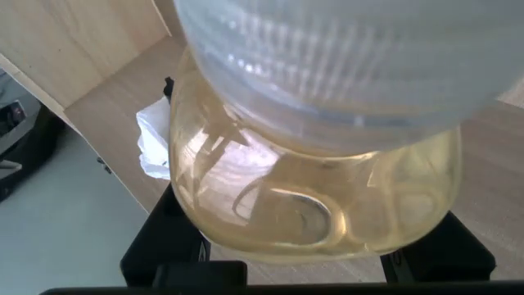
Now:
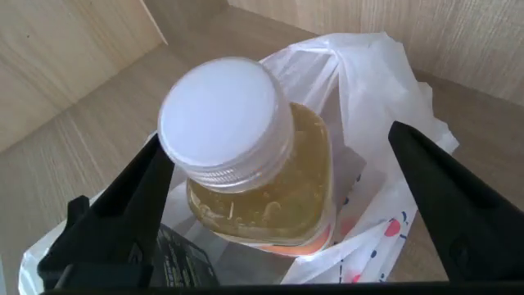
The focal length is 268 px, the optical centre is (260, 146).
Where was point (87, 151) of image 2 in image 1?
[130, 97]
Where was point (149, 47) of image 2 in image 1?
[158, 37]
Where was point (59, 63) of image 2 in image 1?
[105, 47]
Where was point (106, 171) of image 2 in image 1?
[146, 105]
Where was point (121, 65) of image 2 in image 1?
[141, 48]
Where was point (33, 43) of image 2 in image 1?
[92, 34]
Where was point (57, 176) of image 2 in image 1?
[115, 111]
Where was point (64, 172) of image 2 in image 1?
[119, 108]
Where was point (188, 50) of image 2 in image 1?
[184, 38]
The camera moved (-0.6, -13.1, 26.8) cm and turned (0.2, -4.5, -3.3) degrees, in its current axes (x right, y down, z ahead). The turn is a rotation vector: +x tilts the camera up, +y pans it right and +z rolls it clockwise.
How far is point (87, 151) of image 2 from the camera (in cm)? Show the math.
Same point in image 1: (130, 97)
Lens distortion: small
Without the rotation = (130, 97) rotated by (-0.2, 4.5, 3.3) degrees = (158, 93)
Disparity in x = 158 - 87 = 71 px
Pixels from centre = 158 - 260 = -102 px
Depth = (focal length · move right - pixels from centre · move ahead) / disparity = (268 · (-0.6) - (-102) · 26.8) / 71 = (-160.8 - (-2733.6)) / 71 = 2572.8 / 71 = 36.2 cm
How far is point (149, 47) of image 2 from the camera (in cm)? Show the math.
Same point in image 1: (158, 37)
Lens distortion: small
Without the rotation = (158, 37) rotated by (-0.2, 4.5, 3.3) degrees = (188, 36)
Disparity in x = 188 - 149 = 39 px
Pixels from centre = 188 - 260 = -72 px
Depth = (focal length · move right - pixels from centre · move ahead) / disparity = (268 · (-0.6) - (-72) · 26.8) / 39 = (-160.8 - (-1929.6)) / 39 = 1768.8 / 39 = 45.4 cm
